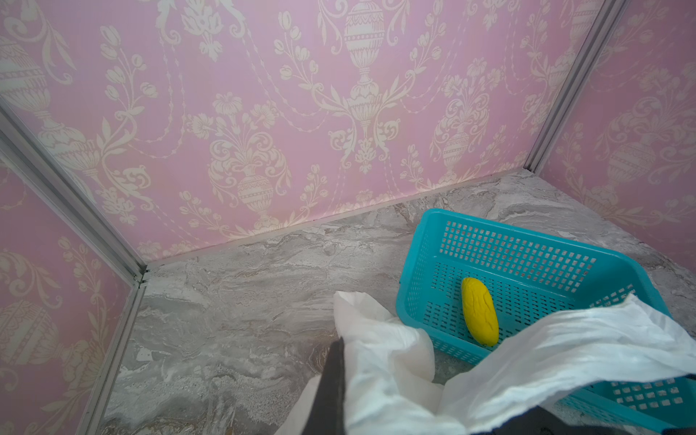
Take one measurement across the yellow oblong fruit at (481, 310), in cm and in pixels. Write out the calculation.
Real size ≈ 5.4 cm
Edges: (464, 315), (494, 308)
Apparent size = √((494 − 464)² + (315 − 308)²) = 31 px
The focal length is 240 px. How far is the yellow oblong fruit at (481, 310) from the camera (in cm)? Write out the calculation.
Depth = focal length × real size / apparent size = 240 × 5.4 / 31 = 41.8 cm
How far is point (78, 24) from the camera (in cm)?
35.5
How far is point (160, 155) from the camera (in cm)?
49.0
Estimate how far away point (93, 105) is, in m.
0.413
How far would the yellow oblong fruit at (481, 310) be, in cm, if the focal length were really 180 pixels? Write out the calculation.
Depth = focal length × real size / apparent size = 180 × 5.4 / 31 = 31.4 cm
